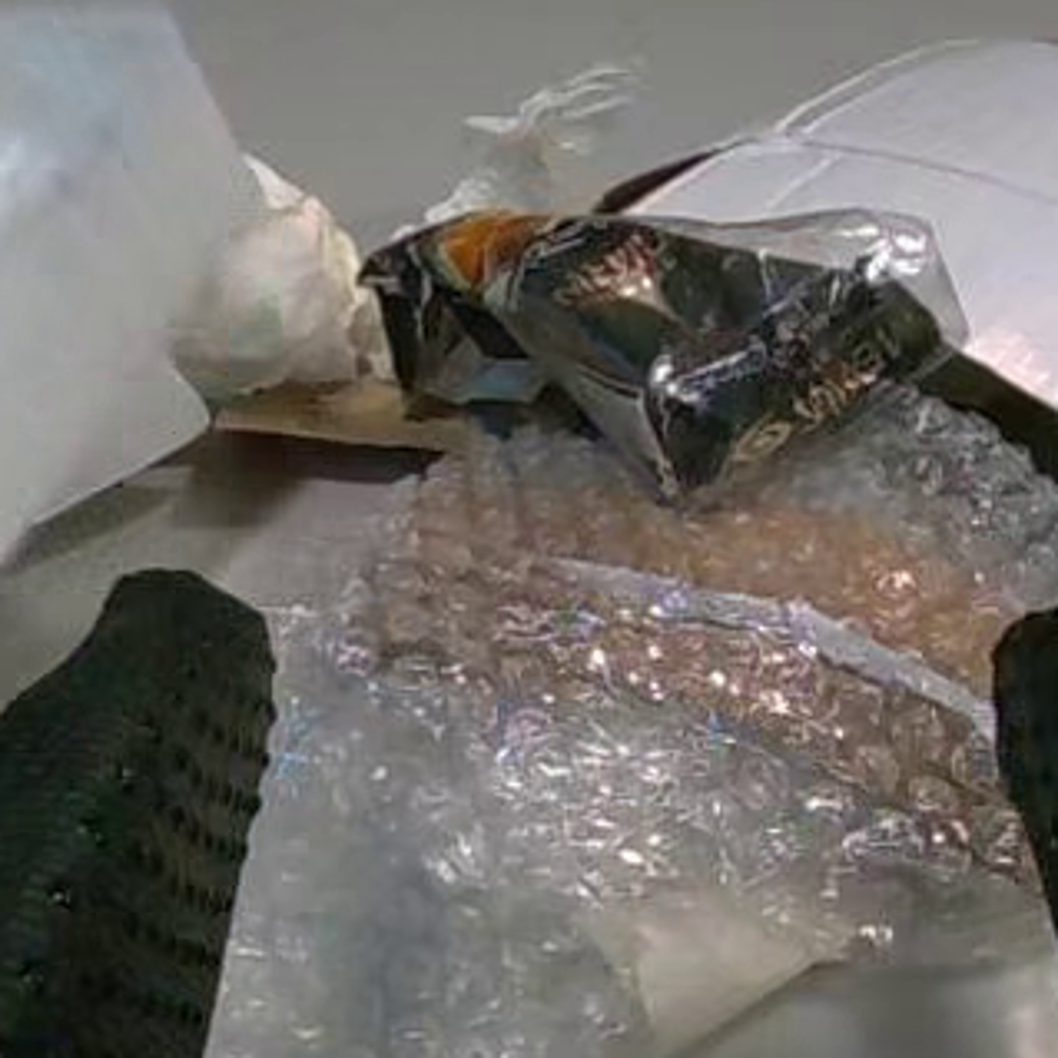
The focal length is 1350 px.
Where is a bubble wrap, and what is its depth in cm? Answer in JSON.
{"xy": [625, 757], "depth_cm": 14.6}
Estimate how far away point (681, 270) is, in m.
0.18
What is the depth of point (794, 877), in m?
0.14
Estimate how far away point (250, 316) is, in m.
0.21
